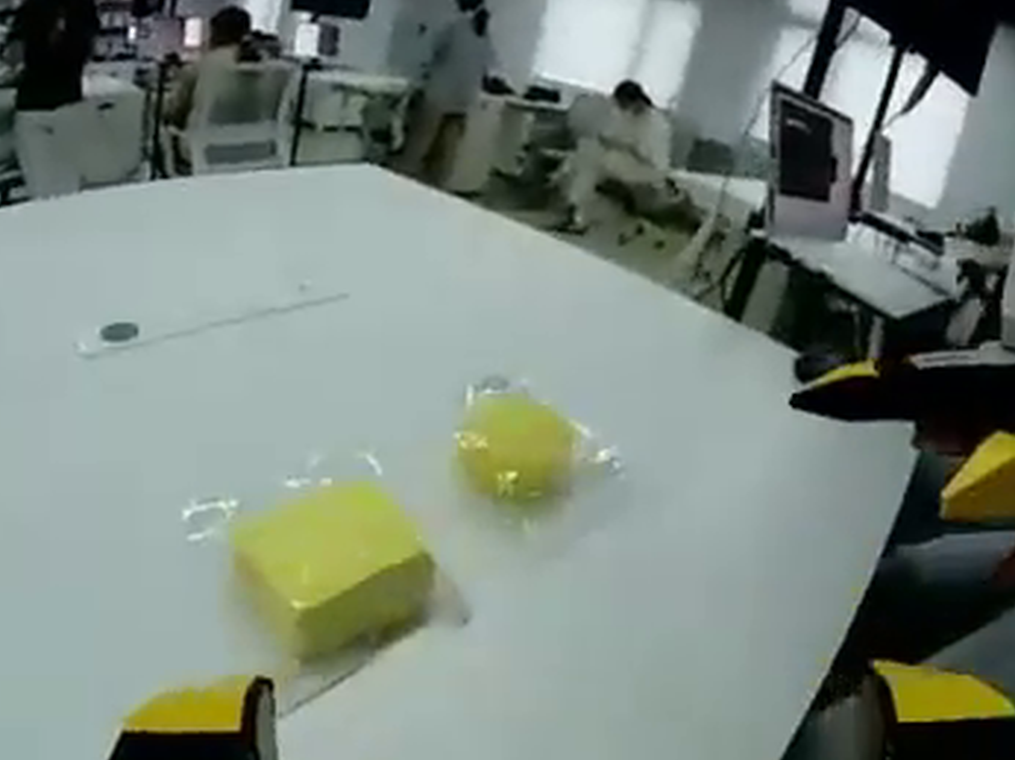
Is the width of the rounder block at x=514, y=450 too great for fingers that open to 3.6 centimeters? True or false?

True

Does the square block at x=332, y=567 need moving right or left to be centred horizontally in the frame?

Right

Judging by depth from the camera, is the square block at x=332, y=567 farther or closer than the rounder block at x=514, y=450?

Closer

